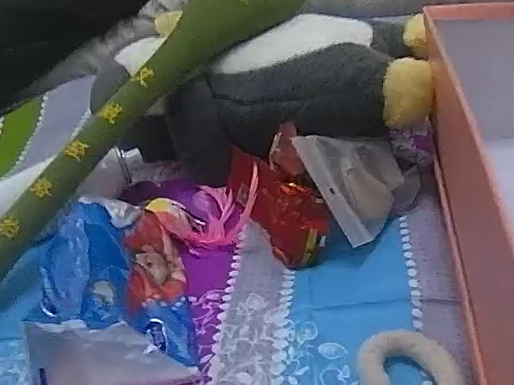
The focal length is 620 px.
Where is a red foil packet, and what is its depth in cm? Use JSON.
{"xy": [292, 211], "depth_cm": 40.2}
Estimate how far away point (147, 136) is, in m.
0.490
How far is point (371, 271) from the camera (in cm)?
38.6
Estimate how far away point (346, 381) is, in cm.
31.8
